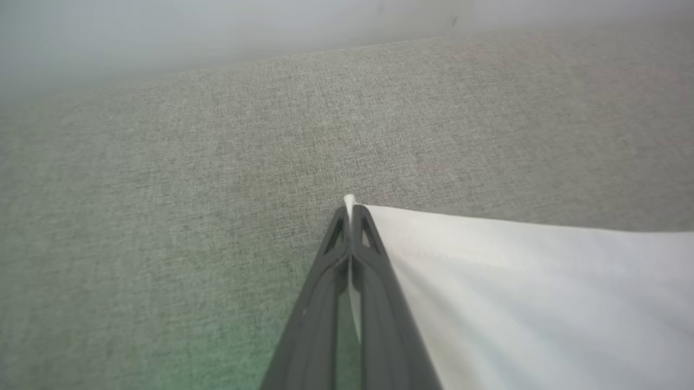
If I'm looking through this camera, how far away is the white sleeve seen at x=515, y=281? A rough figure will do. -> 96 mm
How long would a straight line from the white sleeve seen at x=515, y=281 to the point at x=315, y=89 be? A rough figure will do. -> 117 mm
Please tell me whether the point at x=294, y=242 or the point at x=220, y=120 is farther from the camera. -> the point at x=220, y=120
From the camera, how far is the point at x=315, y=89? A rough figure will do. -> 122 mm
